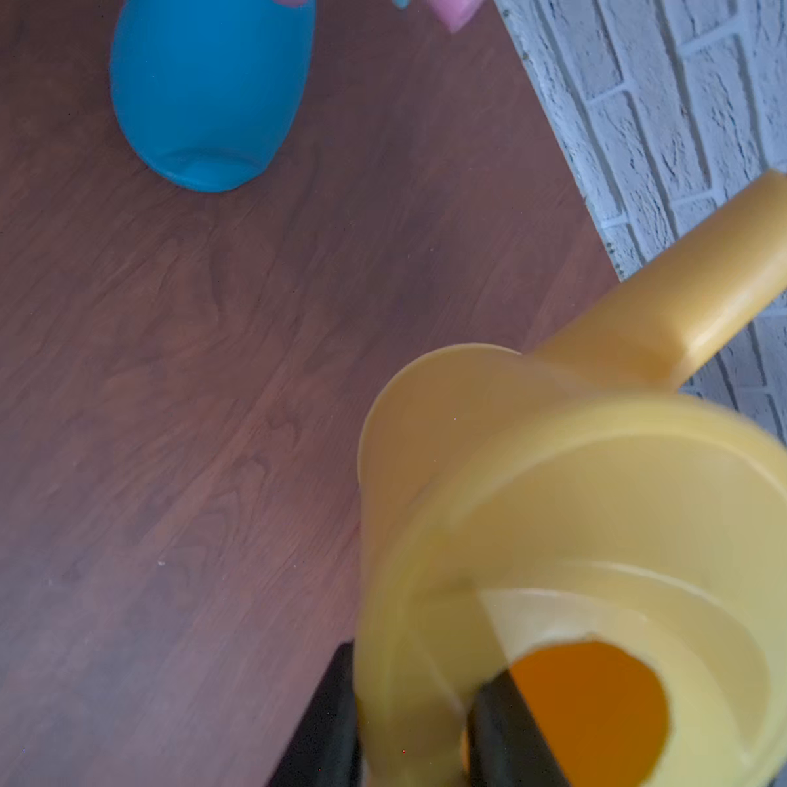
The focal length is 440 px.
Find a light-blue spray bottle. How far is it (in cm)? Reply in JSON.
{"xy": [210, 88], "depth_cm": 18.7}
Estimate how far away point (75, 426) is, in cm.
23.5
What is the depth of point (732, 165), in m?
0.448
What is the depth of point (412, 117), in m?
0.360
